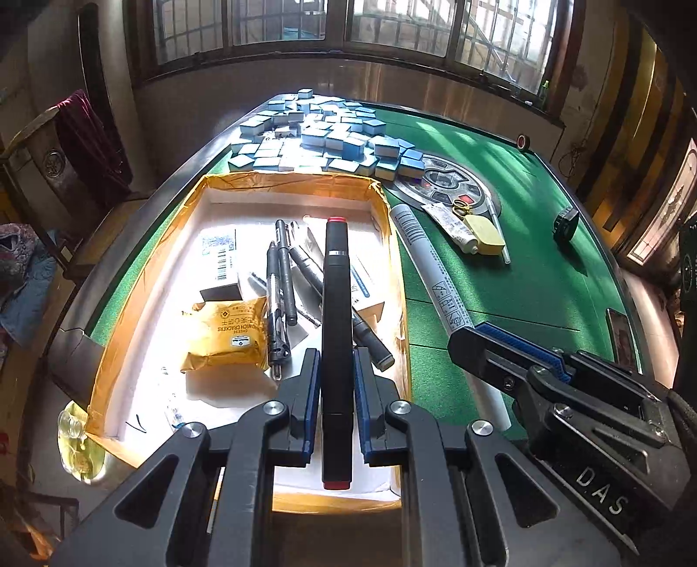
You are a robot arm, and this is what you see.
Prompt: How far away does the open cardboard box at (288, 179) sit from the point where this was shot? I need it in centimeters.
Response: Looks like 30.9 centimeters.

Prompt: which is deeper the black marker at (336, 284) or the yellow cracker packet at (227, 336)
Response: The yellow cracker packet.

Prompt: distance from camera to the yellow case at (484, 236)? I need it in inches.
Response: Looks like 11.8 inches.

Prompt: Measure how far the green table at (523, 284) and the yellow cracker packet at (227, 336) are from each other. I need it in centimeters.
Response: approx 33.8 centimeters

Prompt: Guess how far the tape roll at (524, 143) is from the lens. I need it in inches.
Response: Looks like 23.1 inches.

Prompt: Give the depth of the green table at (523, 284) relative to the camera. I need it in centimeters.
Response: I'd estimate 28.6 centimeters.

